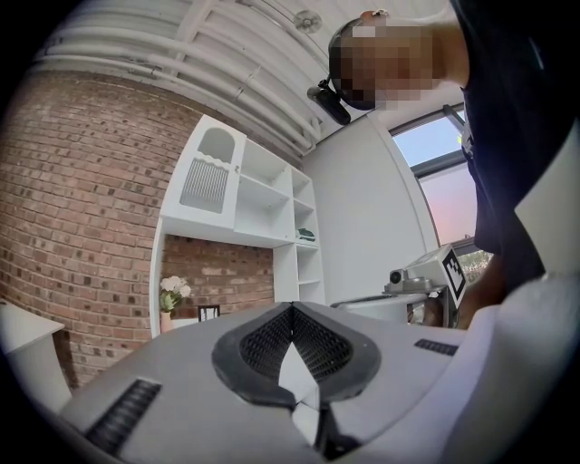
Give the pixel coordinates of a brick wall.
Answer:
[82, 207]

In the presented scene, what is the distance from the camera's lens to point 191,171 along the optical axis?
0.53m

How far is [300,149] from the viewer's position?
5.695 feet

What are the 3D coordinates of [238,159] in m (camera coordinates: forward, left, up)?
(0.740, 0.317, 0.430)

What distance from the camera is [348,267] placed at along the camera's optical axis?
118.2 centimetres

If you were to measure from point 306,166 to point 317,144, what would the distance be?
38.2 cm

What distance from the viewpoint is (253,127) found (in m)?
1.43

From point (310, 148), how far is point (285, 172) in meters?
0.90

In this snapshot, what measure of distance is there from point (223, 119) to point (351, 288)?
219.5 centimetres

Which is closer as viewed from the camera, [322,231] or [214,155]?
[214,155]

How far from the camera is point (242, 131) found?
4.383 feet

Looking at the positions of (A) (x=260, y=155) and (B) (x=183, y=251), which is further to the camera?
(A) (x=260, y=155)

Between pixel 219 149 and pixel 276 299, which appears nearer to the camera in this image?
pixel 219 149

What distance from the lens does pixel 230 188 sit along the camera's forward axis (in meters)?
0.66

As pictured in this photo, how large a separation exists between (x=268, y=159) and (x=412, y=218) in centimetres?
129.1

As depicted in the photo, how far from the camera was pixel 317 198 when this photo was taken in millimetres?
1603

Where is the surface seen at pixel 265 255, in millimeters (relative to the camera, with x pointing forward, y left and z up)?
(1137, 215, -203)

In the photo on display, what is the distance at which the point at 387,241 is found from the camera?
3.305ft
